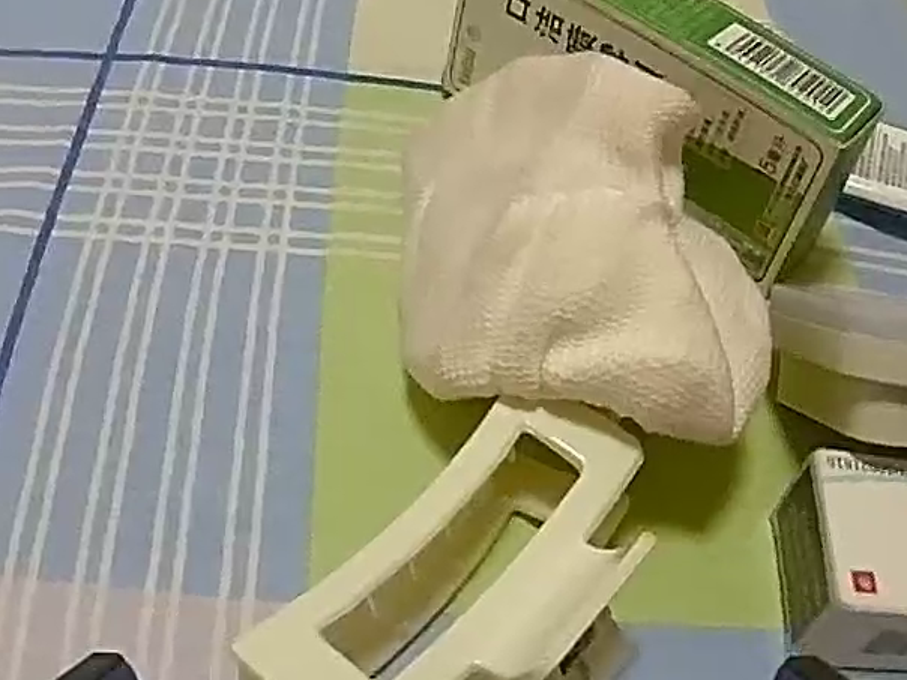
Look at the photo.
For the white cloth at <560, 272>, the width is 3 inches.
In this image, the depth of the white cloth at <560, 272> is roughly 8 inches.
